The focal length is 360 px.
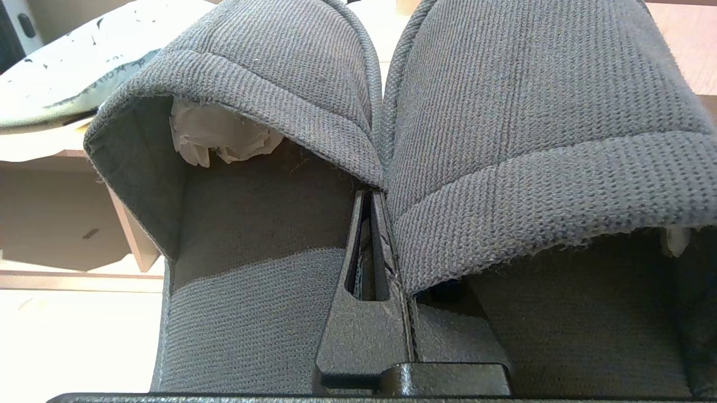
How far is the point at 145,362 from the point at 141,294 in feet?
0.692

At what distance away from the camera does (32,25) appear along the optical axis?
3.002ft

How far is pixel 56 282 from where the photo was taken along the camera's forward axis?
0.944m

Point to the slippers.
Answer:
(493, 112)

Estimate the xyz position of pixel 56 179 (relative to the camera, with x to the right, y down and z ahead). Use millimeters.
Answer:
(-992, -86, 1201)

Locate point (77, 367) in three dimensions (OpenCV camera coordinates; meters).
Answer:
(-0.613, 0.355, 0.798)

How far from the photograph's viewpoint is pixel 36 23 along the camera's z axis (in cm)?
94.0

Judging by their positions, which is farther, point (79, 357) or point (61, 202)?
point (61, 202)

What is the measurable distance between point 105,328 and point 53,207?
0.487 m

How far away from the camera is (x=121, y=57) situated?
2.417ft

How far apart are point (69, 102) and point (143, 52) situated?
0.198 m

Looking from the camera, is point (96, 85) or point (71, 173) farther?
point (71, 173)

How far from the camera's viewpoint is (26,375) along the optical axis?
2.558ft

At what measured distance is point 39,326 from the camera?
87.7 cm

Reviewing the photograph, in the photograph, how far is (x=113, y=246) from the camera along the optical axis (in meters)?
1.001

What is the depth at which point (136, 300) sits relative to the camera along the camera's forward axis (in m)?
0.949

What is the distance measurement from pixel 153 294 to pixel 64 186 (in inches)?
21.59

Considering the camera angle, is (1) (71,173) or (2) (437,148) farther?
(1) (71,173)
